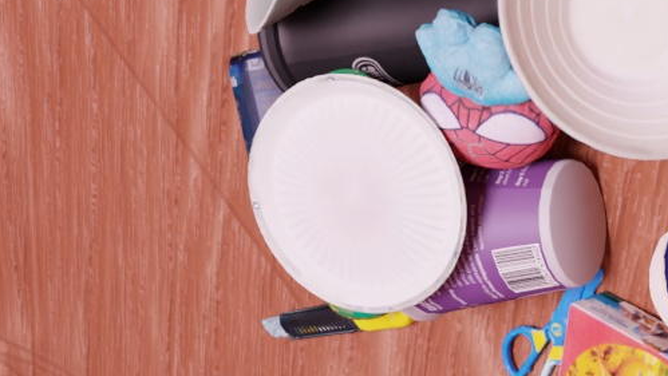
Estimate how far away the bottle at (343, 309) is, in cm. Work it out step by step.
Edges: (347, 67), (357, 319)
Physical size ≈ 17.8 cm
Size in the image = √((357 - 347)² + (319 - 67)²) = 252 px
Focal length ≈ 1230 px
Depth = focal length · physical size / size in the image = 1230 · 17.8 / 252 = 86.9 cm
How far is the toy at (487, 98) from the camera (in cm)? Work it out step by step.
Edges: (439, 10), (529, 164)
Physical size ≈ 10.7 cm
Size in the image = √((529 - 439)² + (164 - 10)²) = 178 px
Depth = focal length · physical size / size in the image = 1230 · 10.7 / 178 = 73.9 cm
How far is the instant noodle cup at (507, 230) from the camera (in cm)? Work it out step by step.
Edges: (402, 311), (600, 267)
Physical size ≈ 13.6 cm
Size in the image = √((600 - 402)² + (311 - 267)²) = 203 px
Depth = focal length · physical size / size in the image = 1230 · 13.6 / 203 = 82.4 cm
